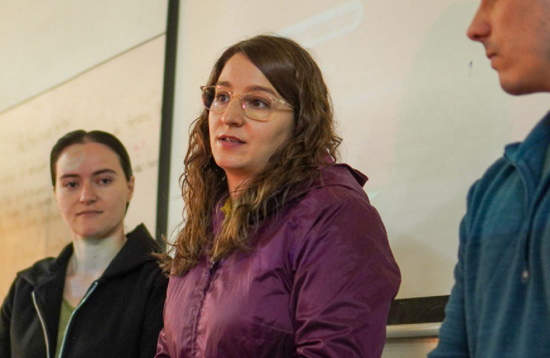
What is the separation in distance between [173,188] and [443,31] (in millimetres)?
1239

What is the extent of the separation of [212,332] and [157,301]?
0.77 meters

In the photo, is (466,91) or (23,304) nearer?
(466,91)

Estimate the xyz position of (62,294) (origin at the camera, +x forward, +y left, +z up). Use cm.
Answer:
(249, 61, -33)

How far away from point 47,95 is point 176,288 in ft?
7.03

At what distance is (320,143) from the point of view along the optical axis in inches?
69.8

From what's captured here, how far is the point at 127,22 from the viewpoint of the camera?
330 centimetres

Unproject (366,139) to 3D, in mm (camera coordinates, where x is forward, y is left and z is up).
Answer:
(2221, -237, 103)

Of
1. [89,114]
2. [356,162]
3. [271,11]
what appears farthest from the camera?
[89,114]

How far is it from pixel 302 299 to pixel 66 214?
4.06 ft

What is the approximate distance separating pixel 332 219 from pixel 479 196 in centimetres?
43

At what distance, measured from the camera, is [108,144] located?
2.62 m

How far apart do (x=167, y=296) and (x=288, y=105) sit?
0.49m

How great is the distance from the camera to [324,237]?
1569 millimetres

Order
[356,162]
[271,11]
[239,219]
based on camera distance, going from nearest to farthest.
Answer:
1. [239,219]
2. [356,162]
3. [271,11]

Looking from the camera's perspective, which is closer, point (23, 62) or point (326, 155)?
point (326, 155)

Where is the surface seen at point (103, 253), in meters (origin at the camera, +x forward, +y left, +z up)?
(2.53, 0.50, -0.22)

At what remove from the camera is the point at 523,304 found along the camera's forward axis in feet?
3.38

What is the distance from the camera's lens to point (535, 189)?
1.07 metres

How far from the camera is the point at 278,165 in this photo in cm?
175

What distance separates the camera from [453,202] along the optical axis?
195 cm

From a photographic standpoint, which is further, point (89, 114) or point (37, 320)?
point (89, 114)

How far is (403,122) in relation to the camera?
211 centimetres
